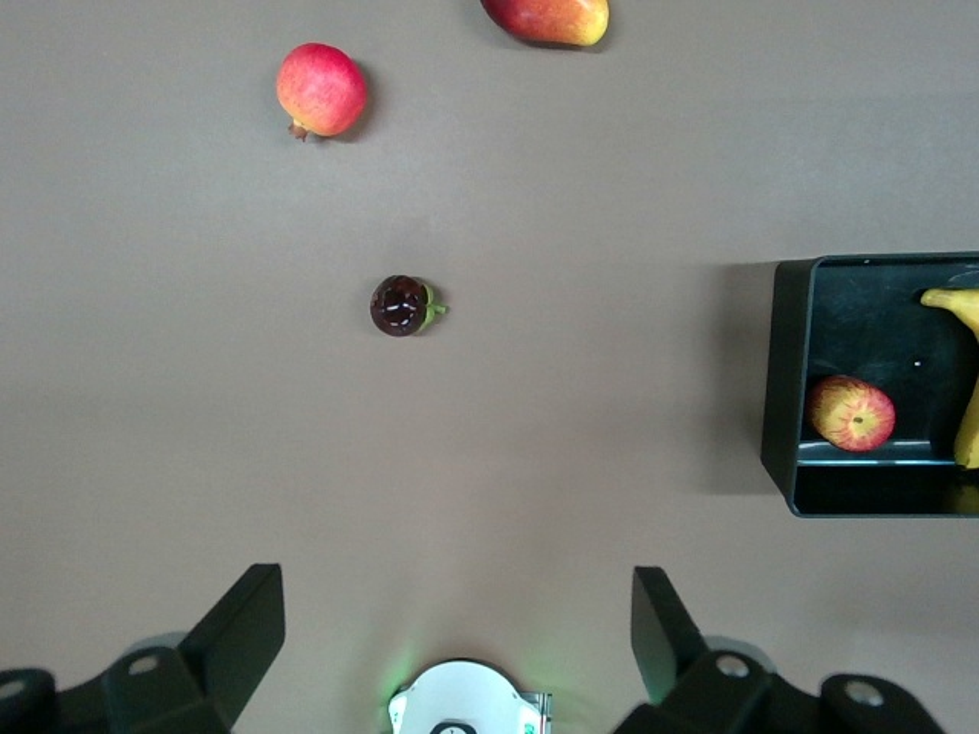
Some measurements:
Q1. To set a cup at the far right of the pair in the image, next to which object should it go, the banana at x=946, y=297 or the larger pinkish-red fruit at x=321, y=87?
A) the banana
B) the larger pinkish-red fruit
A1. A)

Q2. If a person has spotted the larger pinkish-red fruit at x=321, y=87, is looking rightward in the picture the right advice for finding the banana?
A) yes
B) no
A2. A)

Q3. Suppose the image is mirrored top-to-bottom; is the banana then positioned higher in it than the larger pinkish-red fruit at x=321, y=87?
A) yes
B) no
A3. A)

